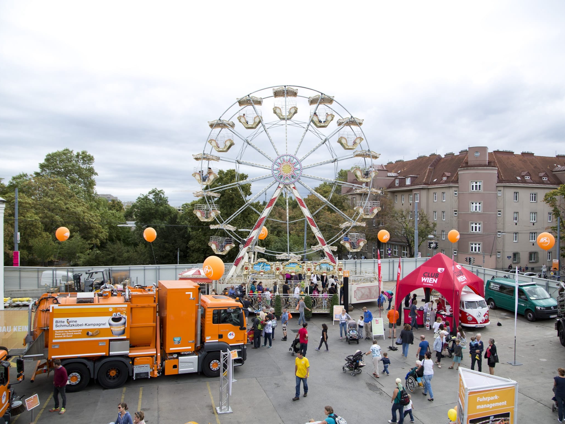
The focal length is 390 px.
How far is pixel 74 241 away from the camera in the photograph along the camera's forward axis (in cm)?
3589

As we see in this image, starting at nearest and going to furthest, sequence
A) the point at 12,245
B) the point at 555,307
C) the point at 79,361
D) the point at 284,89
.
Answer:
1. the point at 79,361
2. the point at 555,307
3. the point at 284,89
4. the point at 12,245

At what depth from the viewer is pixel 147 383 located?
1199cm

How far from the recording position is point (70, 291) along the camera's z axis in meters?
23.7

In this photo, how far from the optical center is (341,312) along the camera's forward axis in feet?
57.6

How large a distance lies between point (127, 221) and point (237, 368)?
57.4m

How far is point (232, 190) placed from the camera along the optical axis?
3746 cm

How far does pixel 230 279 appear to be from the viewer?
2315 centimetres

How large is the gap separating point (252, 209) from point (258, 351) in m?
26.6

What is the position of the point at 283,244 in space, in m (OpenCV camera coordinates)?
(0.06, 3.35, 40.19)

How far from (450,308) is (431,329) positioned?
1.34 m

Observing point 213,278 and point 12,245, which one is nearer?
point 213,278

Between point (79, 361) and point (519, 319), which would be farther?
point (519, 319)

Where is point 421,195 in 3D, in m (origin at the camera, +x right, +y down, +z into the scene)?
(17.94, -2.13, 50.01)

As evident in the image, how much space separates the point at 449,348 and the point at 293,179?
43.1 feet

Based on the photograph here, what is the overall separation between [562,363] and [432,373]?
6564mm

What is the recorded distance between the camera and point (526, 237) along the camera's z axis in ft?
142

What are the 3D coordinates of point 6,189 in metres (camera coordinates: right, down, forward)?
(-27.78, -2.22, 38.69)

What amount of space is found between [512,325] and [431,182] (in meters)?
32.7

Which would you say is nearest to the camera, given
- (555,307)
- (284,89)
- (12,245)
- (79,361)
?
(79,361)

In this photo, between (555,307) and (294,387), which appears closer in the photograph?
(294,387)

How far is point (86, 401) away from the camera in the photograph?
10.7 metres

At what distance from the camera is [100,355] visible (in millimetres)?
11476
